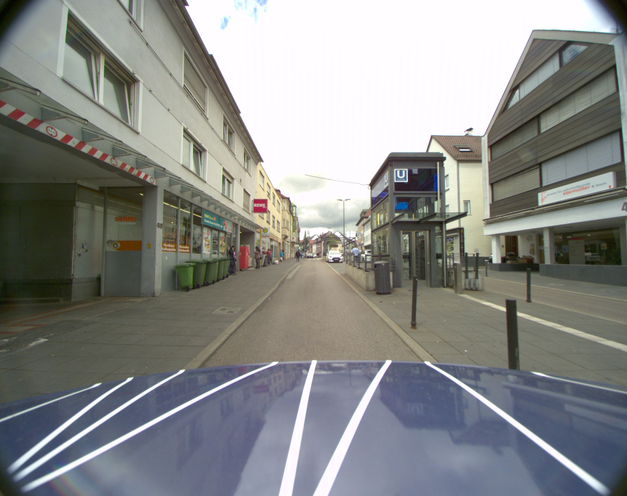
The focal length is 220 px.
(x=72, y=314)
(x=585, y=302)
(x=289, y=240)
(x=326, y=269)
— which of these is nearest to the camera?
(x=72, y=314)

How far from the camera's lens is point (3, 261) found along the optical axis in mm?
5993

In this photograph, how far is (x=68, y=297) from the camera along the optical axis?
595 centimetres

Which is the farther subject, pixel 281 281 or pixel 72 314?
pixel 281 281

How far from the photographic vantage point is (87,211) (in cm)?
642

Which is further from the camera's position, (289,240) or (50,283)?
(289,240)

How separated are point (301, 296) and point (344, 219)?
73.2ft

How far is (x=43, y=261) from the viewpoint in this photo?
598cm

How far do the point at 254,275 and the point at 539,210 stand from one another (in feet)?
53.3

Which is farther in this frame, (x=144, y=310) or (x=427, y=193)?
(x=427, y=193)

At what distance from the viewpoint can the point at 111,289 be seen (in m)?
6.60

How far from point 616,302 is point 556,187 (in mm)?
7457

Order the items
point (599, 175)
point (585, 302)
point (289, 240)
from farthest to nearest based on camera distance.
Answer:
point (289, 240) → point (599, 175) → point (585, 302)

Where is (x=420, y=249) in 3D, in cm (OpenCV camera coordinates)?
(447, -6, 928)

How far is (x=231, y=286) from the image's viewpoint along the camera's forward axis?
9.44 m

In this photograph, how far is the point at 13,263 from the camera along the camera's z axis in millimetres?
5952

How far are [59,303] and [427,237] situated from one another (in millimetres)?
11400

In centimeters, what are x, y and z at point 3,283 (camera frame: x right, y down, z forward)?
(-838, 88, 592)

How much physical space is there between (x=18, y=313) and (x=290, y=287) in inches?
303

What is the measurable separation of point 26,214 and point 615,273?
2066cm

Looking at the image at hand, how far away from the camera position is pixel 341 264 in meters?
23.6

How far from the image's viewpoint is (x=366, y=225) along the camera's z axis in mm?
55406

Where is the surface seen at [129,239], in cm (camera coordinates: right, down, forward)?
(-667, -38, 794)
